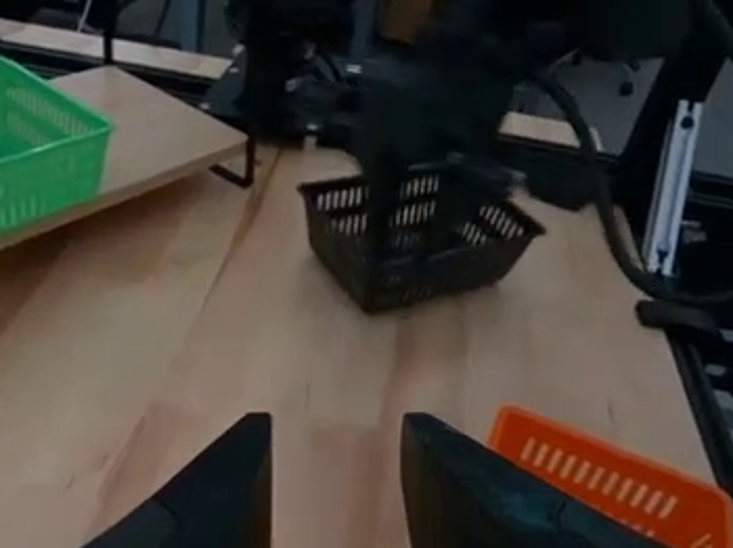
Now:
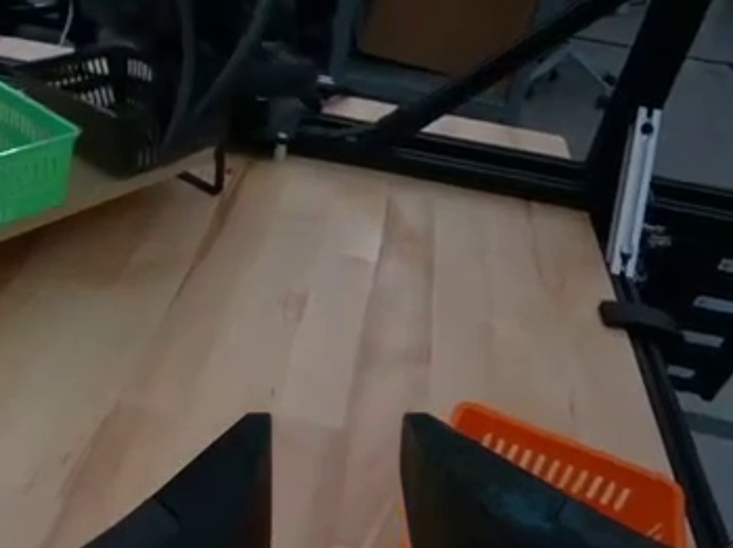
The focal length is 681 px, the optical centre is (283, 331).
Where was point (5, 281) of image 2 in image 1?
[38, 276]
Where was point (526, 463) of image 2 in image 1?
[569, 469]
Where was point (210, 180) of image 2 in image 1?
[240, 173]
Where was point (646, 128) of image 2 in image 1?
[686, 122]
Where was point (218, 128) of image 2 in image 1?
[249, 120]
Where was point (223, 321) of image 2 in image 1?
[257, 318]
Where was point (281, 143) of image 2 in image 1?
[311, 134]
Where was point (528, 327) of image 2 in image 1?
[565, 327]
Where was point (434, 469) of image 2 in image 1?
on the gripper
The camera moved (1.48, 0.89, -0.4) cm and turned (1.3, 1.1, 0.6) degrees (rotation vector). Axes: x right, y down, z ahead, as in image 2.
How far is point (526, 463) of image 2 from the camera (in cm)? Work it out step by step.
Match in image 1: (569, 469)
Lens distortion: small
With the camera's turn undone = (569, 469) rotated by (-1.3, -1.1, -0.6) degrees = (557, 481)
Parallax in x = 557 − 526 = 31 px
Pixels from centre = 557 − 283 = 274 px
Depth = (focal length × move right − pixels from centre × move ahead) ÷ parallax = (681 × 1.48 − 274 × (-0.4)) ÷ 31 = (1007.88 − (-109.6)) ÷ 31 = 1117.48 ÷ 31 = 36.0 cm
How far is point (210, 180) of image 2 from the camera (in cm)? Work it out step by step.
Match in image 1: (240, 173)
Lens distortion: small
With the camera's turn undone = (240, 173) rotated by (-1.3, -1.1, -0.6) degrees = (226, 190)
Parallax in x = 226 − 210 = 16 px
Pixels from centre = 226 − 283 = -57 px
Depth = (focal length × move right − pixels from centre × move ahead) ÷ parallax = (681 × 1.48 − (-57) × (-0.4)) ÷ 16 = (1007.88 − 22.8) ÷ 16 = 985.08 ÷ 16 = 61.6 cm
